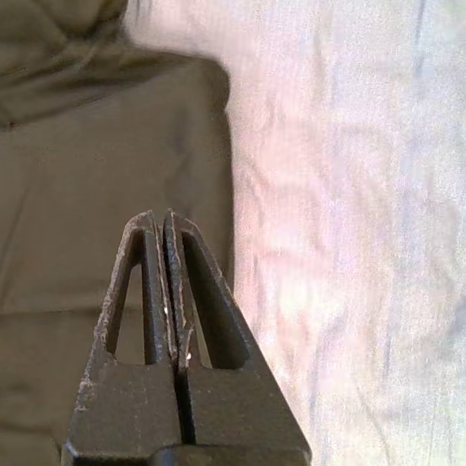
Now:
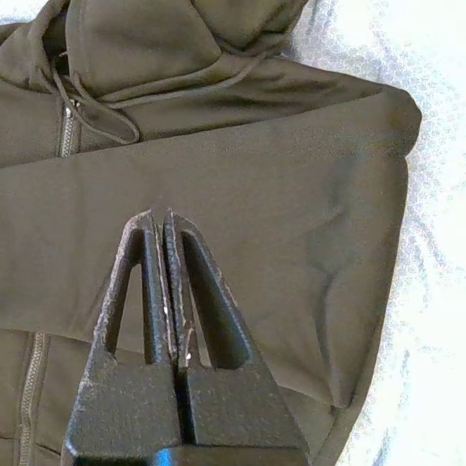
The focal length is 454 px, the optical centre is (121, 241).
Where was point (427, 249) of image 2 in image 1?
[254, 178]
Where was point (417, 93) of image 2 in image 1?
[223, 58]
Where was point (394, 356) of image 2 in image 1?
[247, 266]
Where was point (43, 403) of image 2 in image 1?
out of view
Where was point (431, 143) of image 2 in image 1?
[241, 96]
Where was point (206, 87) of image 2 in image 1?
[60, 72]
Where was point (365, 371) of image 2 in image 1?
[228, 280]
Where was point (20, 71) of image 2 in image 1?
out of view
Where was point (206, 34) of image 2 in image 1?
[53, 26]
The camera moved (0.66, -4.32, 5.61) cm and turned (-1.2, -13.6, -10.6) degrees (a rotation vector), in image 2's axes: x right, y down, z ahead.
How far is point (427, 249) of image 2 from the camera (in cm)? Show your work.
In image 1: (254, 178)
Lens distortion: small
Corrected for the turn = (254, 178) rotated by (1.2, 13.6, 10.6) degrees = (394, 200)
Disparity in y = 200 - 249 = -49 px
Pixels from centre = 200 - 241 = -41 px
Depth = (focal length · move down - pixels from centre · move ahead) / disparity = (454 · (-4.32) - (-41) · 5.61) / (-49) = (-1961.28 - (-230.01)) / (-49) = -1731.27 / (-49) = 35.3 cm
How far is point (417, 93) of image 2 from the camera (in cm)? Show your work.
In image 1: (223, 58)
Lens distortion: small
Corrected for the turn = (223, 58) rotated by (1.2, 13.6, 10.6) degrees = (384, 63)
Disparity in x = 384 - 417 = -33 px
Pixels from centre = 384 - 121 = 263 px
Depth = (focal length · move right - pixels from centre · move ahead) / disparity = (454 · 0.66 - 263 · 5.61) / (-33) = (299.64 - 1475.43) / (-33) = -1175.79 / (-33) = 35.6 cm
